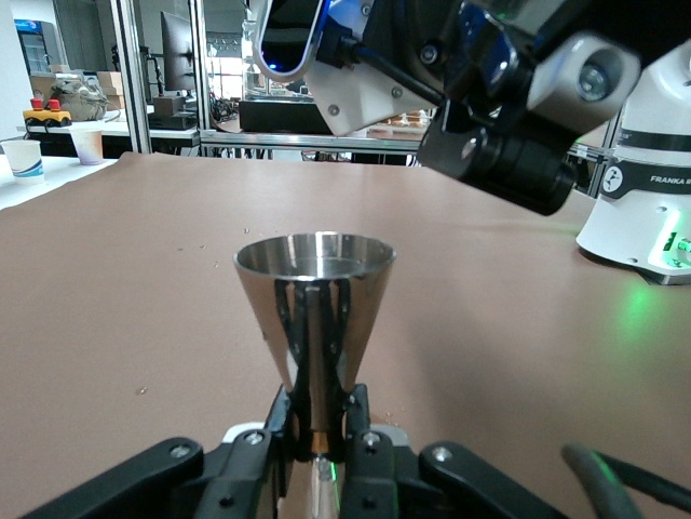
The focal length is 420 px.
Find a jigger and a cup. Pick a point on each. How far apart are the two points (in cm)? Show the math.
Jigger: at (315, 285), depth ≈ 10.2 cm
Cup: at (23, 154), depth ≈ 87.8 cm
Gap across the image ≈ 72.1 cm
Depth gap = 87.8 - 10.2 = 77.6 cm
Total distance = √(gap across the image² + depth gap²) = √(72.1² + 77.6²) = 105.9 cm
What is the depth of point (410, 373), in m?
0.364
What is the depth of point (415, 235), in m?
0.692
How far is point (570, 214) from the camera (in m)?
0.856
